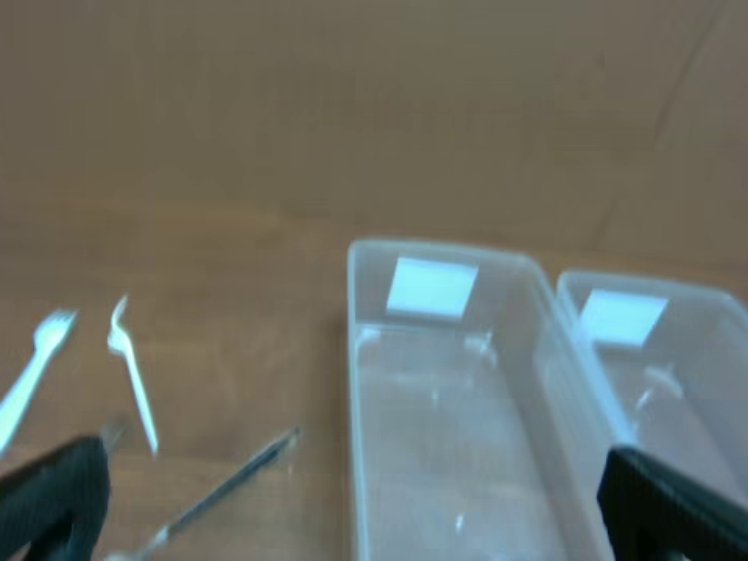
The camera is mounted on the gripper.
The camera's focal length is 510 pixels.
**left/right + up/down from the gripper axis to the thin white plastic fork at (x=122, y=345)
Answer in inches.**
Left: 8.5 in, down: 7.2 in

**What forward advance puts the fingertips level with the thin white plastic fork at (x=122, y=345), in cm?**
~31.9 cm

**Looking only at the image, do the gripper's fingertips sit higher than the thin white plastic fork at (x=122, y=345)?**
No

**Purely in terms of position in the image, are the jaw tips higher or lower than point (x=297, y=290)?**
Lower

